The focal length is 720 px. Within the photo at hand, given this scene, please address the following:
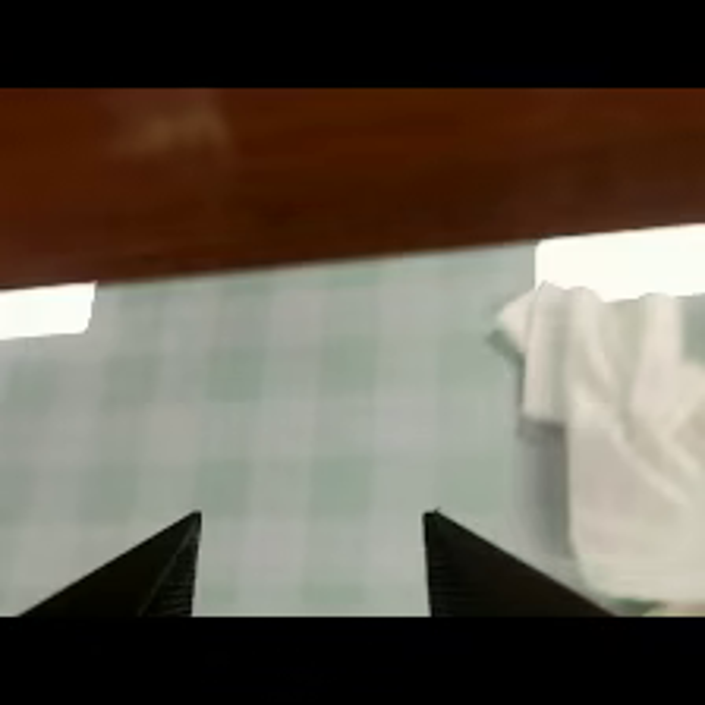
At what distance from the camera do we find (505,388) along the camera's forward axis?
45.5 centimetres

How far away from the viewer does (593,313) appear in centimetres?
45.7

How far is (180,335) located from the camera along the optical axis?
0.52m

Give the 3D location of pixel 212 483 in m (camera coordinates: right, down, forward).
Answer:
(-0.061, 0.060, 0.472)

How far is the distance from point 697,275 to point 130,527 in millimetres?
395

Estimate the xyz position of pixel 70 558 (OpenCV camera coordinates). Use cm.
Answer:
(-15.3, 10.9, 47.0)

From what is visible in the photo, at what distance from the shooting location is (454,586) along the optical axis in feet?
0.55

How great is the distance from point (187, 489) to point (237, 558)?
2.30 inches

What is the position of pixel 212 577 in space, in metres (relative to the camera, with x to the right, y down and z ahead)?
(-0.058, 0.116, 0.448)

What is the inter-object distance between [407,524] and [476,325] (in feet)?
0.45

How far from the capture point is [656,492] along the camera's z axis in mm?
417

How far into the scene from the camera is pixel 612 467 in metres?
0.43

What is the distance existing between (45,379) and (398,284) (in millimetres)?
264

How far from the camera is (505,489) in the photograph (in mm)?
434

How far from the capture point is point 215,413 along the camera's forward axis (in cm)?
49.1

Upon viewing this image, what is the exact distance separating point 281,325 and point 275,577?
0.17 m

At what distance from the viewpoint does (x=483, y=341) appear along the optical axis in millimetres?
468

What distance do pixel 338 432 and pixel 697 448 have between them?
21.1 centimetres
